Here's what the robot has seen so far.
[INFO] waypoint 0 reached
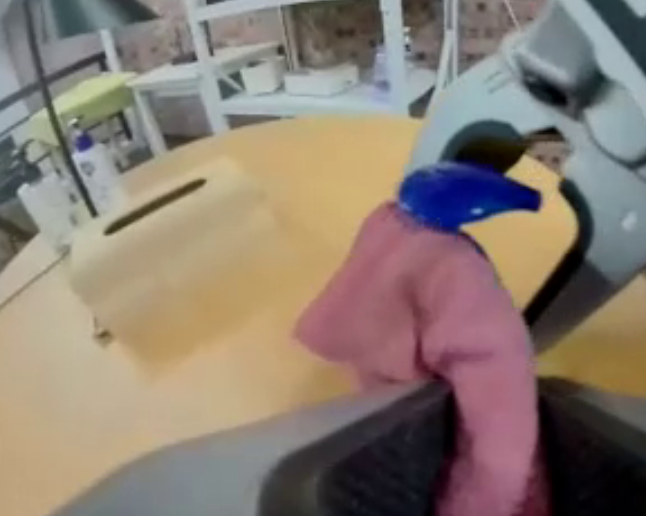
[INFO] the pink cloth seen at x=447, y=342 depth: 9cm
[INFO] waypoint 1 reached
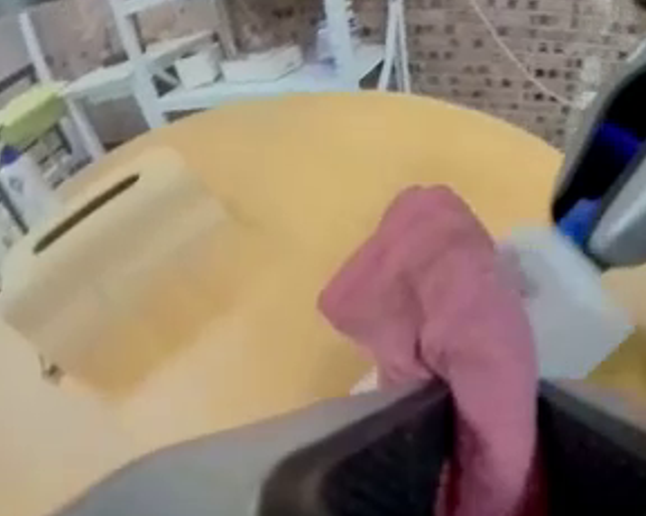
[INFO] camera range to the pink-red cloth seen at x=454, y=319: 9cm
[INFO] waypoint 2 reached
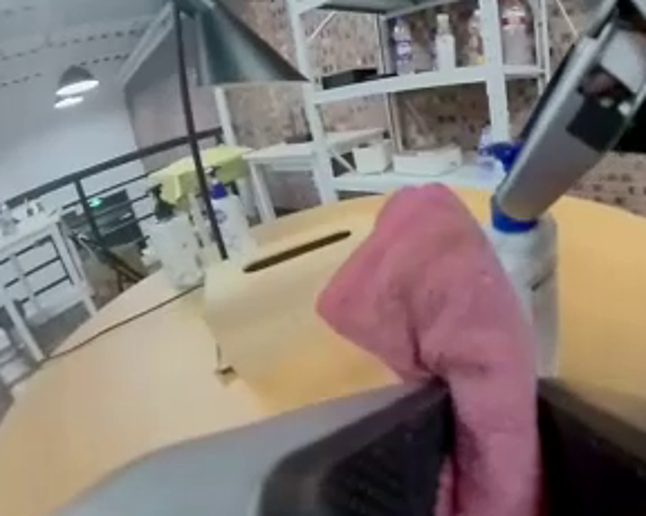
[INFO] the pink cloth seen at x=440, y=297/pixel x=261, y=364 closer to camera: the pink cloth seen at x=440, y=297
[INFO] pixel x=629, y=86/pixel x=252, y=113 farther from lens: pixel x=252, y=113
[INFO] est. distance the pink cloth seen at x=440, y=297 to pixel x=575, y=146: 10cm
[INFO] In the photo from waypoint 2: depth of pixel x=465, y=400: 8cm
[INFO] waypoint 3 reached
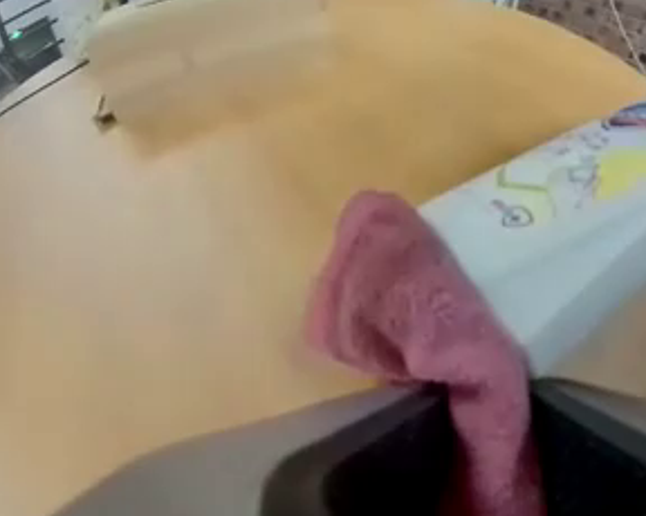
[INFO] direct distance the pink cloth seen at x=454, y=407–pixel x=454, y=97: 25cm
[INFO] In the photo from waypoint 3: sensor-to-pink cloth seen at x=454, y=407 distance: 9cm
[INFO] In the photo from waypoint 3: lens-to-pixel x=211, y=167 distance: 24cm
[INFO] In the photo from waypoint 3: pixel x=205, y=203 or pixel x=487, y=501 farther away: pixel x=205, y=203
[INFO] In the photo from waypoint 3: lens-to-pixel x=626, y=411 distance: 6cm
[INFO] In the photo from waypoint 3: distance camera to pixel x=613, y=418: 6cm
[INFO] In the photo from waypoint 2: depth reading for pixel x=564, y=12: 87cm
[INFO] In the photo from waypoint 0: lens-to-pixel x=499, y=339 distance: 8cm
